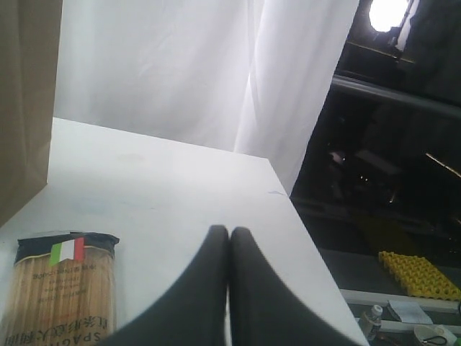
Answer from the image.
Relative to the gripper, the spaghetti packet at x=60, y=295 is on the left.
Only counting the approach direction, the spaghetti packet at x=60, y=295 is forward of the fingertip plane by 149 millimeters.
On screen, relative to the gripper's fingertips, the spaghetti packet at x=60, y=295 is lower.
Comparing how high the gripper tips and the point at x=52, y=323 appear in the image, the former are higher.
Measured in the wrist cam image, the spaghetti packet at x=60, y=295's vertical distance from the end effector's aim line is 147 millimeters down.
